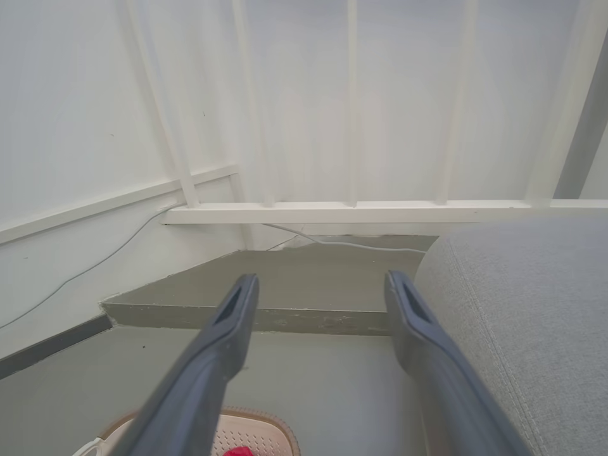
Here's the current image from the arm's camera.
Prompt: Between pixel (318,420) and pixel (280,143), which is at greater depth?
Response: pixel (280,143)

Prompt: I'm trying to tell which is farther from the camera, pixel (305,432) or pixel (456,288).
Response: pixel (305,432)

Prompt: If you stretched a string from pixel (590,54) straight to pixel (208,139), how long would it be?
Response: 815 mm

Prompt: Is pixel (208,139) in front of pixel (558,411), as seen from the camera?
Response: no

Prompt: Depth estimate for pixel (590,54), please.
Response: 512 mm

